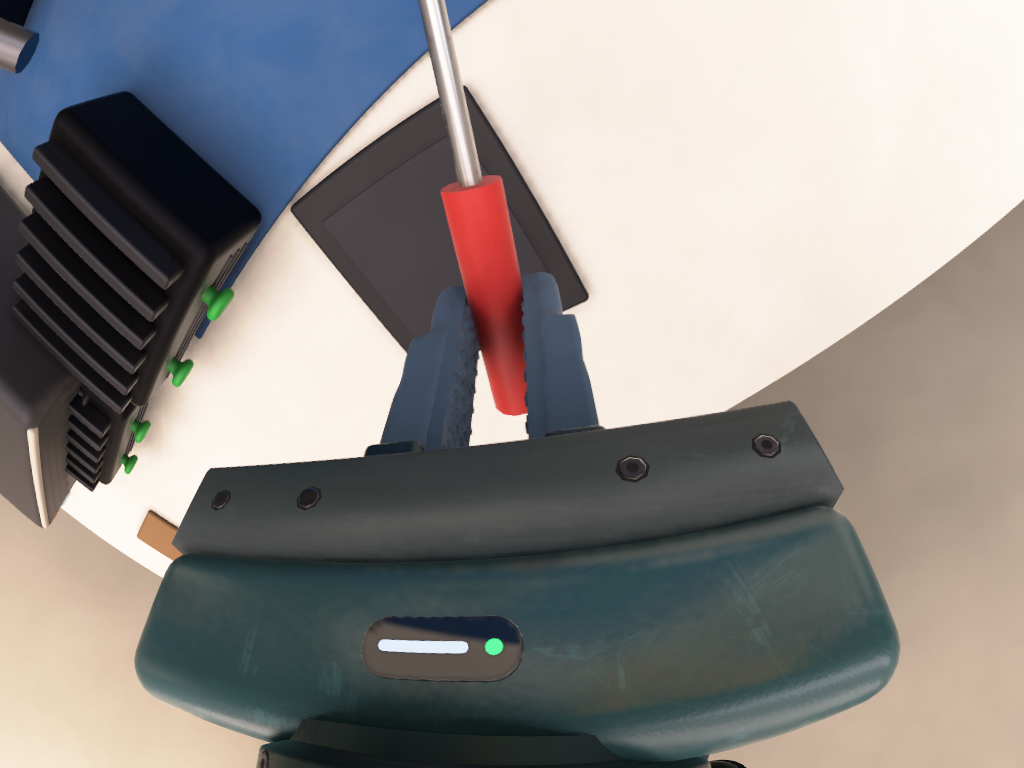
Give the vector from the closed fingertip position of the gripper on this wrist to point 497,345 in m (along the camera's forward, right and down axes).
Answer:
(-0.010, -0.001, 0.015)

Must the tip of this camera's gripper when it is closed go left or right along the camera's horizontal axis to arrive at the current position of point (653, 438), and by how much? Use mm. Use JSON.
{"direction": "right", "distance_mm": 25}

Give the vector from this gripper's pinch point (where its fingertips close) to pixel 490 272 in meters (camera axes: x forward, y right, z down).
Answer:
(-0.025, -0.002, -0.005)

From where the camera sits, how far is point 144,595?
2.630ft

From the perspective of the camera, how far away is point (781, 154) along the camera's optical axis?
0.594ft

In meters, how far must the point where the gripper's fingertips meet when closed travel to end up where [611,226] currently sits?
0.099

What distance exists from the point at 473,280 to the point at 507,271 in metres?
0.010

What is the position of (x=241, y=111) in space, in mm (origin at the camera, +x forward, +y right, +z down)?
(164, -135, -136)

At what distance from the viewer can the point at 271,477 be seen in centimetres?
7.1

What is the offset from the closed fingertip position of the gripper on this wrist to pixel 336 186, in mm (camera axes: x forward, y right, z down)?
(43, -83, -70)

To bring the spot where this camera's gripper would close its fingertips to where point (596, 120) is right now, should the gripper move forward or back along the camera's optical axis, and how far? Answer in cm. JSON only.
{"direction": "forward", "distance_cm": 2.9}

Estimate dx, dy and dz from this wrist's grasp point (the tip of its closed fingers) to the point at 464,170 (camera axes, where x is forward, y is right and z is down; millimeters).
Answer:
(-39, -9, -31)

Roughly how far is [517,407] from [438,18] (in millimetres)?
125

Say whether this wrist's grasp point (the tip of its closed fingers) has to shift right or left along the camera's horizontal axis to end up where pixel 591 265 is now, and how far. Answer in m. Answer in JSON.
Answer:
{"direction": "right", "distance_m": 0.046}

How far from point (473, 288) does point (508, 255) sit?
0.57 inches

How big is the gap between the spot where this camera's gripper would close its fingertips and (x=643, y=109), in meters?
0.123

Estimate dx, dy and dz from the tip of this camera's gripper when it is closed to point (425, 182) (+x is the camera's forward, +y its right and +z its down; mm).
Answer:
(43, -37, -68)

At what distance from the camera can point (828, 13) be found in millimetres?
127

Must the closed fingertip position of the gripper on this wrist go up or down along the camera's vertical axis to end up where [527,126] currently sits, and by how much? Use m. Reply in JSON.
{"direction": "up", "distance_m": 0.092}

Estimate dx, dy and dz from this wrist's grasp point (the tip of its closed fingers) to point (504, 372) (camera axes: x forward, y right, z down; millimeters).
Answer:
(-4, 1, 23)
